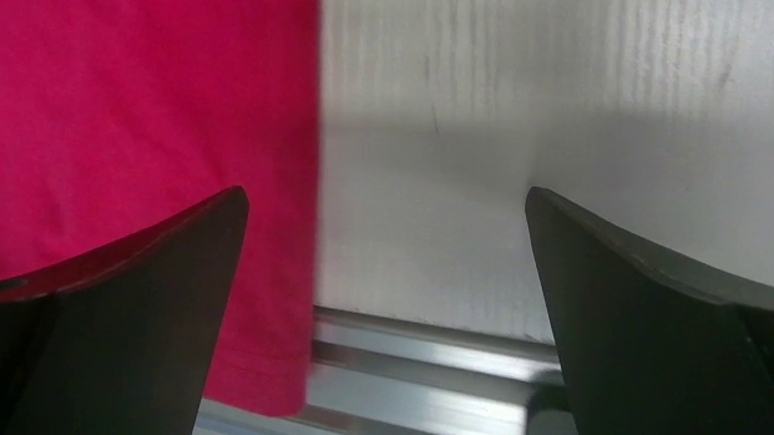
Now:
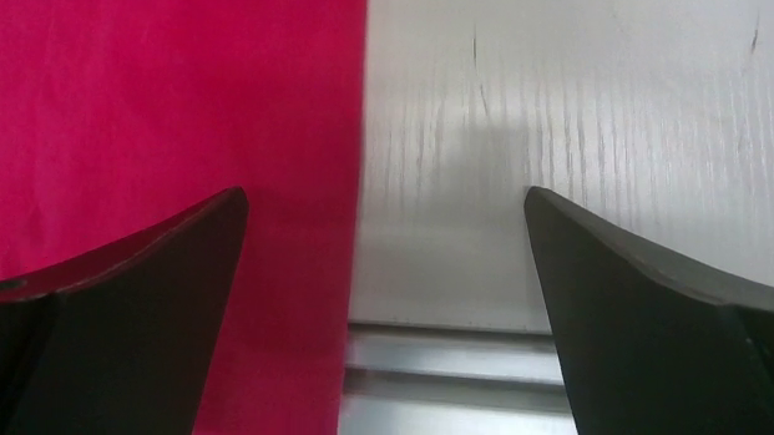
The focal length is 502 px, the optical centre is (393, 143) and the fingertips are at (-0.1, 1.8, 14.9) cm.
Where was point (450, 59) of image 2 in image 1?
[403, 77]
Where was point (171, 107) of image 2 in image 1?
[148, 118]
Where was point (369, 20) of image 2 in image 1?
[323, 35]
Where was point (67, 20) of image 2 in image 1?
[45, 26]
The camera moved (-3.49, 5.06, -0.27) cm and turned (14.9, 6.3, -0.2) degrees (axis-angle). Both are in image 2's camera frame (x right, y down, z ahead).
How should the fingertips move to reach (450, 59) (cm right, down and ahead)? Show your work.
In image 1: (403, 77)
Lens distortion: small
Corrected for the turn = (403, 77) rotated by (-14.9, -6.3, 0.2) degrees = (347, 208)
Parallax in y = 208 − 59 = 149 px
Pixels from centre = 208 − 143 = 65 px
Depth = (focal length × move down − pixels from centre × move ahead) / parallax = (502 × 5.06 − 65 × (-0.27)) / 149 = (2540.12 − (-17.55)) / 149 = 2557.67 / 149 = 17.2 cm
Right of the camera = (x − centre x) × depth / focal length = (450 − 393) × 17.2 / 502 = 2.0 cm
Down from the camera = (y − centre y) × depth / focal length = (59 − 143) × 17.2 / 502 = -2.9 cm
Offset = (right, down, depth) − fingertips = (2.0, -2.9, 17.2) − (-0.1, 1.8, 14.9) = (2.1, -4.7, 2.3) cm
Would the fingertips close on that exact spot? no
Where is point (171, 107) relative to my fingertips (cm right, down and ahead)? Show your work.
In image 1: (148, 118)
Lens distortion: small
Corrected for the turn = (148, 118) rotated by (-14.9, -6.3, 0.2) degrees = (69, 252)
Parallax in y = 252 − 107 = 145 px
Pixels from centre = 252 − 143 = 109 px
Depth = (focal length × move down − pixels from centre × move ahead) / parallax = (502 × 5.06 − 109 × (-0.27)) / 145 = (2540.12 − (-29.43)) / 145 = 2569.55 / 145 = 17.7 cm
Right of the camera = (x − centre x) × depth / focal length = (171 − 393) × 17.7 / 502 = -7.8 cm
Down from the camera = (y − centre y) × depth / focal length = (107 − 143) × 17.7 / 502 = -1.3 cm
Offset = (right, down, depth) − fingertips = (-7.8, -1.3, 17.7) − (-0.1, 1.8, 14.9) = (-7.7, -3.1, 2.8) cm
Would the fingertips close on that exact spot? no
